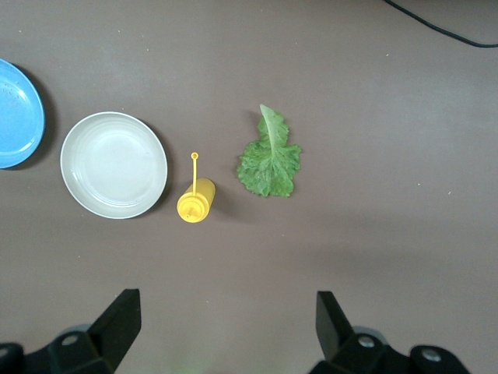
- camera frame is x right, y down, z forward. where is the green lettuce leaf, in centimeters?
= [3.6, -5.2, 55.4]
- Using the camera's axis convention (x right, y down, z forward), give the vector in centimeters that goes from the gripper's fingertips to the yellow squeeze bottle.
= [-6.9, -3.4, 27.4]
